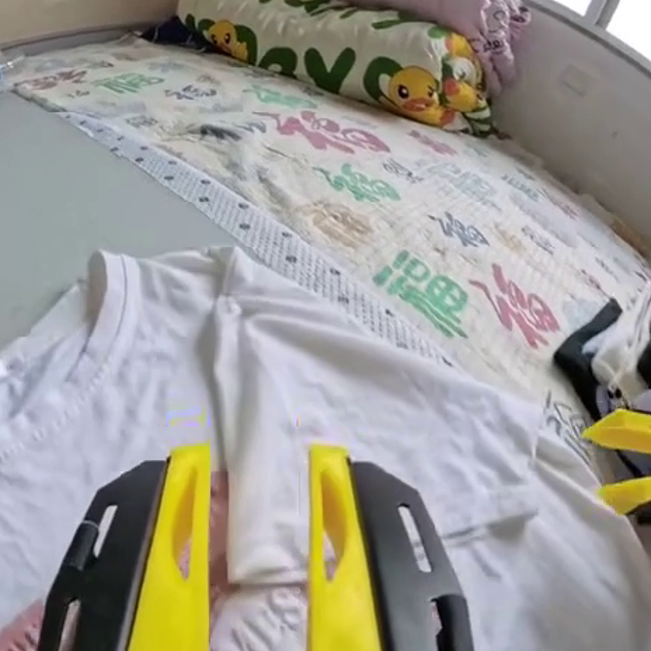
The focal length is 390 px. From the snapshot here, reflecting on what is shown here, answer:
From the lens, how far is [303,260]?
0.391 m

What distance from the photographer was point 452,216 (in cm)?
60.6

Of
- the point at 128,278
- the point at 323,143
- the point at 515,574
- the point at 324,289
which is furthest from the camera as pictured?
the point at 323,143

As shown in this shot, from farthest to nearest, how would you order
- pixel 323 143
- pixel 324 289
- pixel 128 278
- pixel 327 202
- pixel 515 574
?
pixel 323 143 → pixel 327 202 → pixel 324 289 → pixel 128 278 → pixel 515 574

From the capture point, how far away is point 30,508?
15.8 cm

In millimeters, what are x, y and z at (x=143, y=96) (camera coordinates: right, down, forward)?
(-350, -510, 730)

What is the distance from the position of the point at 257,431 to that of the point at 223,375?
4.8 centimetres

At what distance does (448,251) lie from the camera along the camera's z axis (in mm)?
512

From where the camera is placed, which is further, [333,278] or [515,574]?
[333,278]

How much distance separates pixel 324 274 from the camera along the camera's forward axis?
0.385 m

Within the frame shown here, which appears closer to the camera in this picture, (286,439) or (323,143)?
(286,439)

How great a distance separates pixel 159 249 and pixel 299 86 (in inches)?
34.97

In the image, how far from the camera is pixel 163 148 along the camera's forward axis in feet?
1.719

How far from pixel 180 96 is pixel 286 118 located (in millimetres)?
239

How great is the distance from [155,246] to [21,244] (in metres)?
0.137

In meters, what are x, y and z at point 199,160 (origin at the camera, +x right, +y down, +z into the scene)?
(-0.159, -0.231, 0.509)

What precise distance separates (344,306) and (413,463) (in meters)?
0.158

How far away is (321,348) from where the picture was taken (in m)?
0.292

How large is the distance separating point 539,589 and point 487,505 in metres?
0.074

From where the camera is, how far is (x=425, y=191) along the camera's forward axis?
648mm

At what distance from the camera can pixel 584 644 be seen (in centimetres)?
18.9

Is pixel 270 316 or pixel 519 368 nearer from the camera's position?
pixel 270 316

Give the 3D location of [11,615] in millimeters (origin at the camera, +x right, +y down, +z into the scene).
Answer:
(-157, 136, 116)
